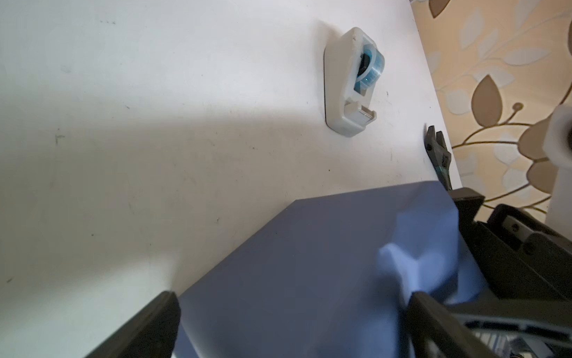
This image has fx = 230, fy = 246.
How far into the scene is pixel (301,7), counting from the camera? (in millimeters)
298

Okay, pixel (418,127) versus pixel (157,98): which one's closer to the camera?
pixel (157,98)

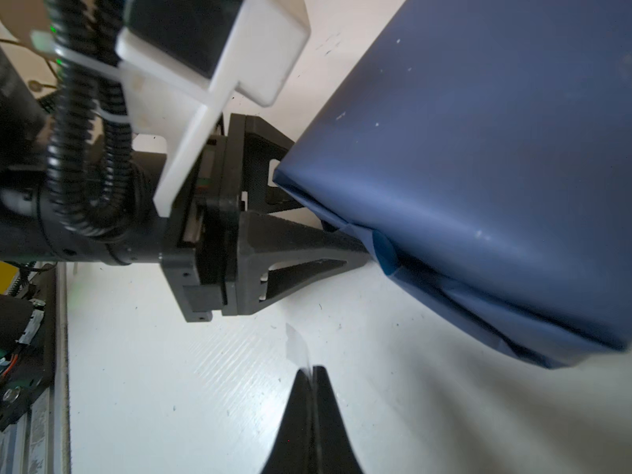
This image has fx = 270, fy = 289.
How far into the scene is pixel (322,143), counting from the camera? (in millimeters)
126

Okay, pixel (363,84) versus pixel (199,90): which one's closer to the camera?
pixel (199,90)

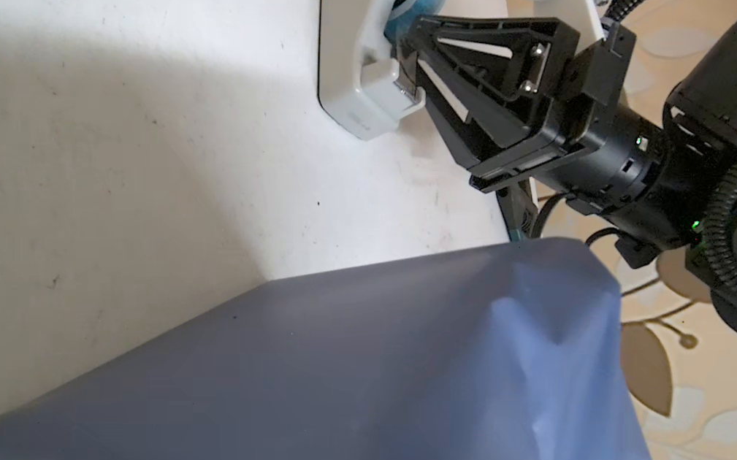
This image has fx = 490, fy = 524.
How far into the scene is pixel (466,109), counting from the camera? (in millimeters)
295

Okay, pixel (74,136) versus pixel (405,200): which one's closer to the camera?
pixel (74,136)

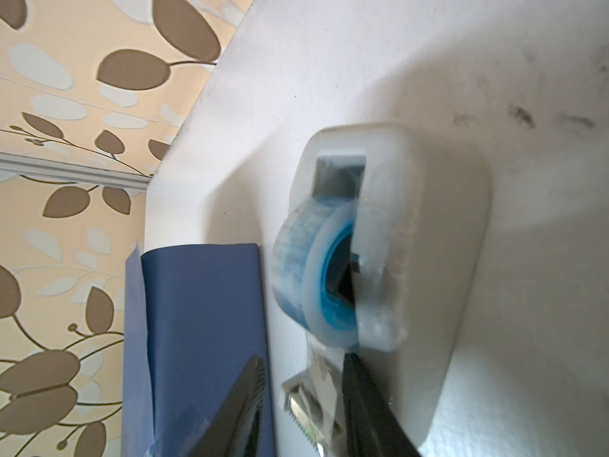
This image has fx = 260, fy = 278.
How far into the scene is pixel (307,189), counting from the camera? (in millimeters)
94

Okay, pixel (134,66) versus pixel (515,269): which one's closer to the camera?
pixel (515,269)

